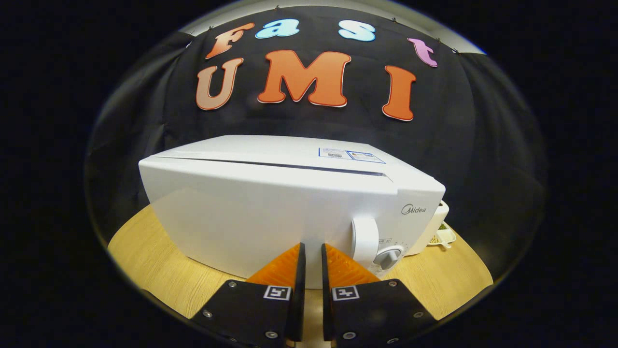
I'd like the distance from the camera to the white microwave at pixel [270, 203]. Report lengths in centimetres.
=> 13.0
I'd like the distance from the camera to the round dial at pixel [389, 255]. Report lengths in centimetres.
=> 15.3
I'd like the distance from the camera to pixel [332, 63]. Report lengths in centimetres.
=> 45.3
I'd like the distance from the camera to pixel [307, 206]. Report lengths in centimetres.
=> 13.0
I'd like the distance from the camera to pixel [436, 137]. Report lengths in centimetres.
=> 54.7
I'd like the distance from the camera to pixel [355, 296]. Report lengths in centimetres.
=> 6.1
